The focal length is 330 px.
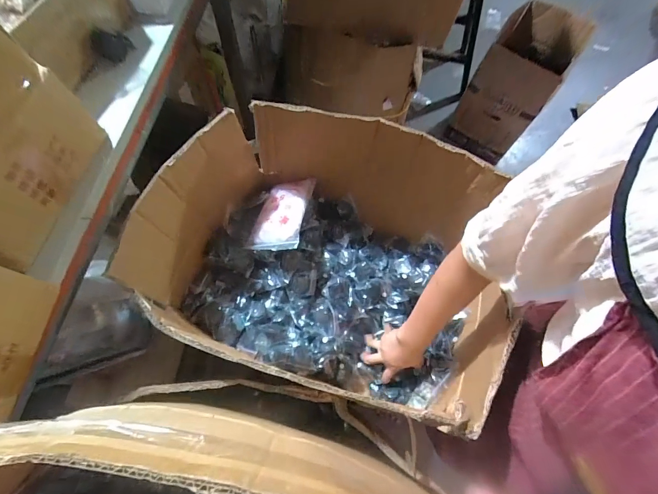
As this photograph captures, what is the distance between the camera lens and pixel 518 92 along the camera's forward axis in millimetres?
1347

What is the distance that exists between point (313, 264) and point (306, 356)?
0.209 metres

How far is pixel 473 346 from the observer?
0.589m

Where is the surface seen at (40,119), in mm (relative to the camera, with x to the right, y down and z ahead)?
(-369, -163, 416)

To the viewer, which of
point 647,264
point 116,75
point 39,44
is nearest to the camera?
point 647,264

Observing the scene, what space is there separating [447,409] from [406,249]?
1.226ft

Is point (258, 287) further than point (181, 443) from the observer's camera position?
Yes

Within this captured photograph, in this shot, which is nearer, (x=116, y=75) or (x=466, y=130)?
(x=116, y=75)

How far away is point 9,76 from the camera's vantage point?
0.375 meters

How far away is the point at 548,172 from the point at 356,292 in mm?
536

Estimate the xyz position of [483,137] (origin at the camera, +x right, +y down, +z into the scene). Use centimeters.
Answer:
(72.6, -51.8, 153.4)

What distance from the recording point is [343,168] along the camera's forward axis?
2.336 feet

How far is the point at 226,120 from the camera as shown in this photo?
1.942 ft

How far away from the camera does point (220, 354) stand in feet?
1.405

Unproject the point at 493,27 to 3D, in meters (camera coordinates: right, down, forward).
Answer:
(1.022, -1.360, 2.018)

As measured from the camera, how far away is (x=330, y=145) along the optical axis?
0.653 meters

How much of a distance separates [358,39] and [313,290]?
2.447 feet

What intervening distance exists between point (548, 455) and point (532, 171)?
29.8 cm

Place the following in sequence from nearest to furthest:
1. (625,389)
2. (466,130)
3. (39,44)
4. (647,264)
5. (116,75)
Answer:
(647,264), (625,389), (39,44), (116,75), (466,130)

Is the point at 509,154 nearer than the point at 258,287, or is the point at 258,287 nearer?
the point at 258,287

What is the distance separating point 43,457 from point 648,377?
351 mm

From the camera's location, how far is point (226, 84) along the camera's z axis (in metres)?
1.404

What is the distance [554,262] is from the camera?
0.922 feet
